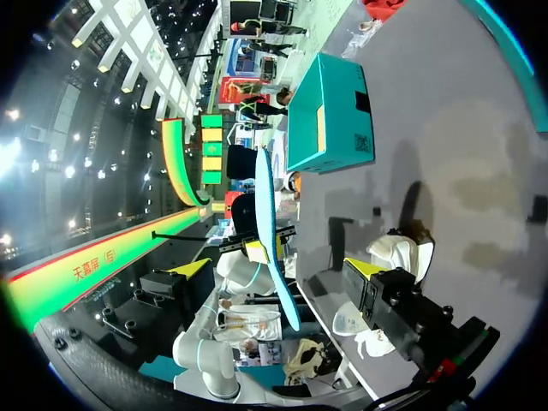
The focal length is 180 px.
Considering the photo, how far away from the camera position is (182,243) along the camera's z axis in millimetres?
6712

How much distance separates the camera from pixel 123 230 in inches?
179.69

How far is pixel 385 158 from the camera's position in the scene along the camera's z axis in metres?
0.36

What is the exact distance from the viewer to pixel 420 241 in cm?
24.8

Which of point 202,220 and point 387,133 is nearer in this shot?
point 387,133

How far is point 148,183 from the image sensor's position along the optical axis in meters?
5.92

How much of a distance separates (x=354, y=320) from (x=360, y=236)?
10.26 inches

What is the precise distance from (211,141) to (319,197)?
767.5 cm

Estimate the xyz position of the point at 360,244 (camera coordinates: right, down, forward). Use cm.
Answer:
(22.9, 12.8, 44.9)

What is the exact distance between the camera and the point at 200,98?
7.14m

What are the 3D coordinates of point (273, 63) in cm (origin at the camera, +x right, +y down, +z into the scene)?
(-10.5, -523.3, 571.7)

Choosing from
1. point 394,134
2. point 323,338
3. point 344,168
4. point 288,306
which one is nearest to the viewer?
point 288,306

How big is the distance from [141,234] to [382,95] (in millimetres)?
7507

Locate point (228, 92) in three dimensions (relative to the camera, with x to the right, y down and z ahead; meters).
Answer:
(-2.030, -4.420, 6.582)

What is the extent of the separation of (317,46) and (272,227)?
353.2cm

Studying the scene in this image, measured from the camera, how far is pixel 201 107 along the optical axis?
23.677ft

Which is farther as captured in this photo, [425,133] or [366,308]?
[425,133]

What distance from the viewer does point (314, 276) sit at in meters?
0.75

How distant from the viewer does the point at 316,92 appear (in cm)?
58.2

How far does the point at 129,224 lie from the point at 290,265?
242.28 inches

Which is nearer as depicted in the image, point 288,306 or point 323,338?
point 288,306

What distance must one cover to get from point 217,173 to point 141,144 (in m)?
3.57

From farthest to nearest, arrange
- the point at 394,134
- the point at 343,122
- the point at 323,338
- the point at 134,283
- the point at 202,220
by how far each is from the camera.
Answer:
the point at 202,220 > the point at 134,283 > the point at 323,338 > the point at 343,122 > the point at 394,134
